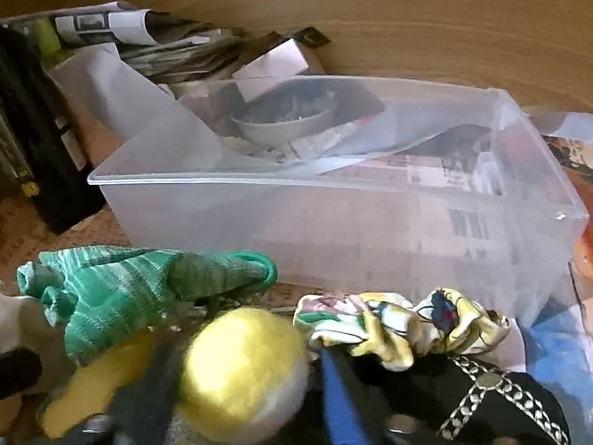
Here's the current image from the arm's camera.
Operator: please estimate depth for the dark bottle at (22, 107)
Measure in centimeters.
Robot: 25 centimeters, roughly.
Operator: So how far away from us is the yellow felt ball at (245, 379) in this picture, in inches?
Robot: 4 inches or so.
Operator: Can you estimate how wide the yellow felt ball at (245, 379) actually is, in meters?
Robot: roughly 0.04 meters
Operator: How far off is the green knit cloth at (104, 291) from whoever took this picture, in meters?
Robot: Around 0.13 meters.
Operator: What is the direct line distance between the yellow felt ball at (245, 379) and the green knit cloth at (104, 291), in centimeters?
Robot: Straight line: 7 centimeters.
